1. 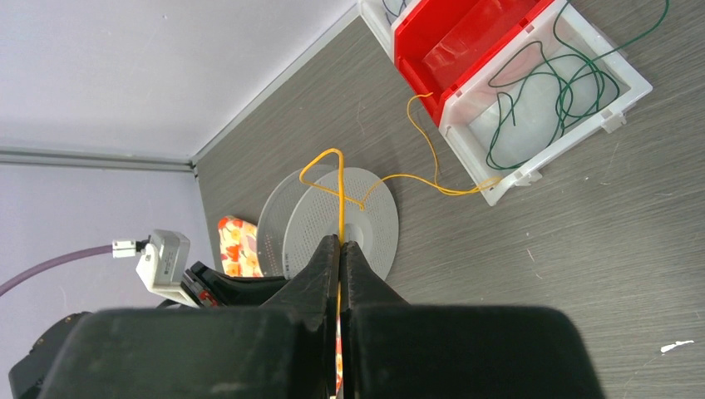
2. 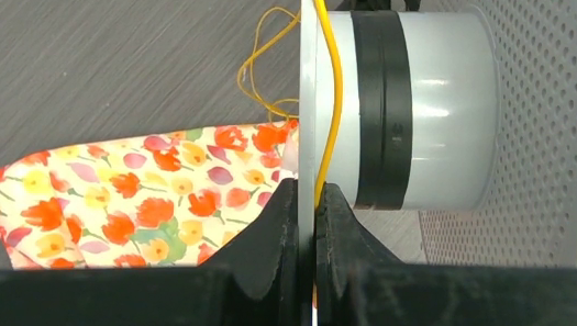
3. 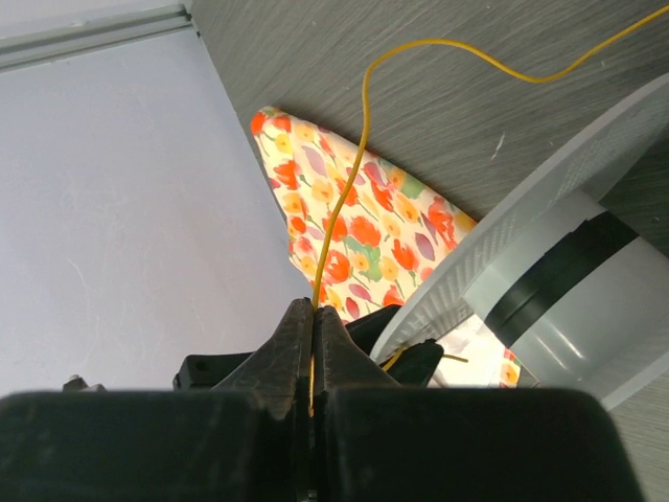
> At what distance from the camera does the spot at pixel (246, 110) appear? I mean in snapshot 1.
The camera is 81 cm from the spot at pixel (246, 110).
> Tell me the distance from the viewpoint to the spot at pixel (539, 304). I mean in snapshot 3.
20 cm from the camera.
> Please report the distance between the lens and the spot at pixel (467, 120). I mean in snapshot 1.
That's 45 cm.
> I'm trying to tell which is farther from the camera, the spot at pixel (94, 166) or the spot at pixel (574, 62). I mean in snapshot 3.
It would be the spot at pixel (94, 166).
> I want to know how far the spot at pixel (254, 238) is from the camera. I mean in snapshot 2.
It's 9 cm away.
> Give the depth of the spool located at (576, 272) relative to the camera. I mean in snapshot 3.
It's 19 cm away.
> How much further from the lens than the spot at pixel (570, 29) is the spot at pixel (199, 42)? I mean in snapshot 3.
Around 48 cm, I think.
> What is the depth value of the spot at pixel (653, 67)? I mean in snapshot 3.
24 cm, roughly.
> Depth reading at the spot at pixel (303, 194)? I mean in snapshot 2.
Close to 11 cm.
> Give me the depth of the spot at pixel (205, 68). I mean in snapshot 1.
The depth is 67 cm.
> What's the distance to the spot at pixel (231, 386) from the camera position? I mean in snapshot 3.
8 cm or so.
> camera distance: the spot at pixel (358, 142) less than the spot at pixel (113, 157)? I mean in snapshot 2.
yes
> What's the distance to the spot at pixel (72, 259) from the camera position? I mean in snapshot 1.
The camera is 77 cm from the spot at pixel (72, 259).
